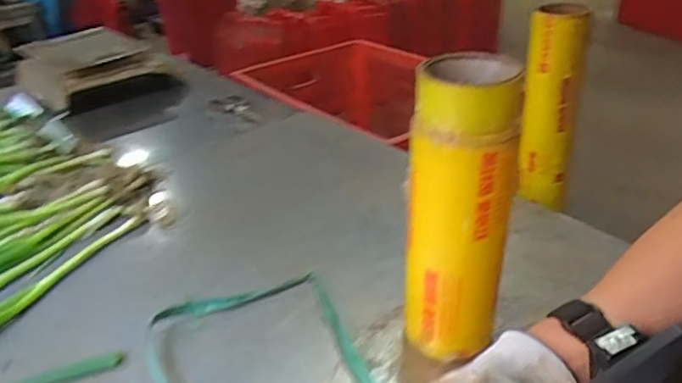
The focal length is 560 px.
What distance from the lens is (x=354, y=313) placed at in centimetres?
67.5

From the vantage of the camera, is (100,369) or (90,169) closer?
(100,369)

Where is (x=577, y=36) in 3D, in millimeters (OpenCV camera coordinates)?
(352, -232, 830)

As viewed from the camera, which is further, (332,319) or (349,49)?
(349,49)

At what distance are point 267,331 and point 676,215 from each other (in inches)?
17.31

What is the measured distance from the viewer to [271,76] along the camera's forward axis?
169.9 centimetres

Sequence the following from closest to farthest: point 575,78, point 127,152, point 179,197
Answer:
1. point 575,78
2. point 179,197
3. point 127,152

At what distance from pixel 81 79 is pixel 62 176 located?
1.645ft

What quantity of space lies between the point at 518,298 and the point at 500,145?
0.999 ft

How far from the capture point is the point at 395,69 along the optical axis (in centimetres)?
186.7

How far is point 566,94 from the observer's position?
0.879 meters

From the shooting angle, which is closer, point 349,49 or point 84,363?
point 84,363

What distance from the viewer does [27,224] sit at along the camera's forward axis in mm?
852

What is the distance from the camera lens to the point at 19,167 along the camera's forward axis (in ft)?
3.145

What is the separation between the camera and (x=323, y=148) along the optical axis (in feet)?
3.596

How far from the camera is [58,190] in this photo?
35.95 inches

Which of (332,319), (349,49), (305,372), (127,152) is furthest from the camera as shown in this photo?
(349,49)

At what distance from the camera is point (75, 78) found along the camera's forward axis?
4.466ft

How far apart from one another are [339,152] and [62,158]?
515 millimetres

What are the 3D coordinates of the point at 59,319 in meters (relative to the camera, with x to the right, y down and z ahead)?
(-0.348, 0.158, 0.689)

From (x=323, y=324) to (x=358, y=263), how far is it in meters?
0.131

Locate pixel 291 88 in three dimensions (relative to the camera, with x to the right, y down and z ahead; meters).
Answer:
(-0.160, -0.333, 1.795)

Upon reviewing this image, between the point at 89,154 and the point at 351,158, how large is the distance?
1.612 feet
